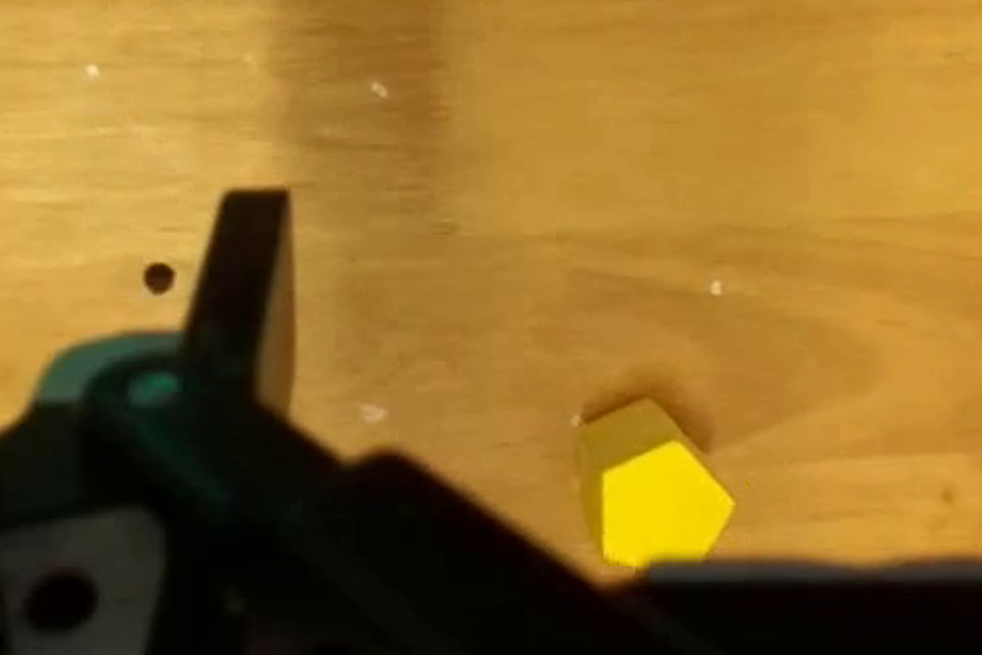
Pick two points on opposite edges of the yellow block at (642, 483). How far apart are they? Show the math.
Actual size ~ 3.7 cm
Endpoints: (583, 492), (712, 473)
Size in the image = sqrt((712 - 583)**2 + (492 - 473)**2) = 130 px
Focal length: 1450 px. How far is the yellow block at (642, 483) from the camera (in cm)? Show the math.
Depth = focal length * actual size / size in the image = 1450 * 3.7 / 130 = 41.3 cm
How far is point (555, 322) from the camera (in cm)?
43.7
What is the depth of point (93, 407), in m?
0.111
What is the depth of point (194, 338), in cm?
12.3
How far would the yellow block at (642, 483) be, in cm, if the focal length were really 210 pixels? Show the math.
Depth = focal length * actual size / size in the image = 210 * 3.7 / 130 = 6.0 cm
